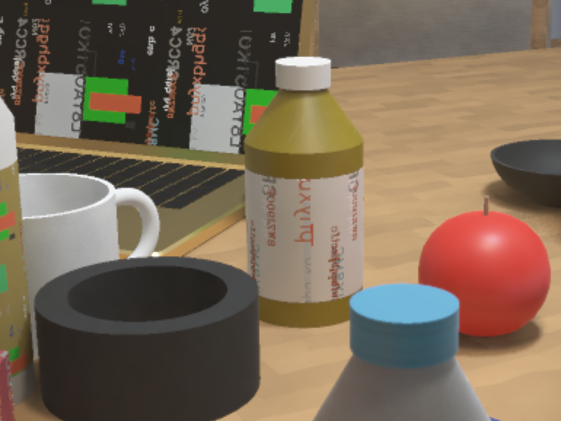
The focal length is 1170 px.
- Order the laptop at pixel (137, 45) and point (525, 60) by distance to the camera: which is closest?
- The laptop at pixel (137, 45).
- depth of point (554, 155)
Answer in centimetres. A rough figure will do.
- Around 92 cm.
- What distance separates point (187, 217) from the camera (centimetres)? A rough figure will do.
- Around 81 cm.
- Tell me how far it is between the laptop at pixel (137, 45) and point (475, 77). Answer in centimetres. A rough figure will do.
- Around 53 cm.
